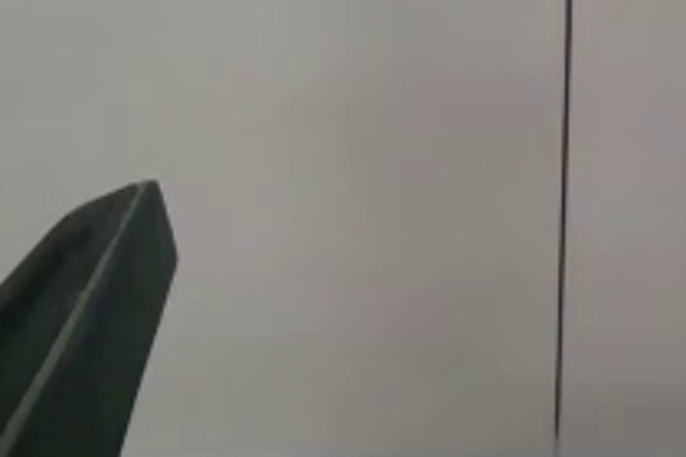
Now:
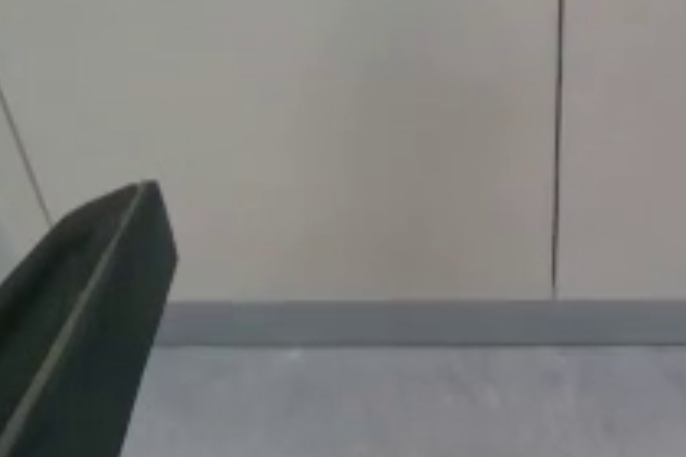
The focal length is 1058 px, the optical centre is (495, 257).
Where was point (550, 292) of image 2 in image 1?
[553, 450]
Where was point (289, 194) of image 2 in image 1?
[245, 348]
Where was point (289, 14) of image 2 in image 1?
[236, 159]
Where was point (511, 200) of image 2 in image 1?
[506, 355]
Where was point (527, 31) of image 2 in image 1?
[525, 176]
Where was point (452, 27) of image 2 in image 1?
[434, 173]
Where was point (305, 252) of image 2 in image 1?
[267, 409]
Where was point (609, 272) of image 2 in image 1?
[621, 427]
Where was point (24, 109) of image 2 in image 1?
out of view
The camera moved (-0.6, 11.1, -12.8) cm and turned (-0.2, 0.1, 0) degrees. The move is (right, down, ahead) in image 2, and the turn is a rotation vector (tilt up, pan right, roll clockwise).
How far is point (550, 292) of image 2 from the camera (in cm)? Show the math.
Same point in image 1: (553, 450)
Lens distortion: small
With the camera's turn undone = (553, 450) rotated by (0.2, -0.1, 0) degrees = (551, 446)
Disparity in y = 446 - 292 = 154 px
Pixels from centre = 446 - 257 = 189 px
Depth = (focal length * move down - pixels from centre * move ahead) / disparity = (1058 * 11.1 - 189 * (-12.8)) / 154 = (11743.8 - (-2419.2)) / 154 = 14163 / 154 = 92.0 cm
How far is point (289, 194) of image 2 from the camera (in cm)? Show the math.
Same point in image 1: (245, 348)
Lens distortion: small
With the camera's turn undone = (245, 348) rotated by (0.2, -0.1, 0) degrees = (243, 344)
Disparity in y = 344 - 194 = 150 px
Pixels from centre = 344 - 257 = 87 px
Depth = (focal length * move down - pixels from centre * move ahead) / disparity = (1058 * 11.1 - 87 * (-12.8)) / 150 = (11743.8 - (-1113.6)) / 150 = 12857.4 / 150 = 85.7 cm
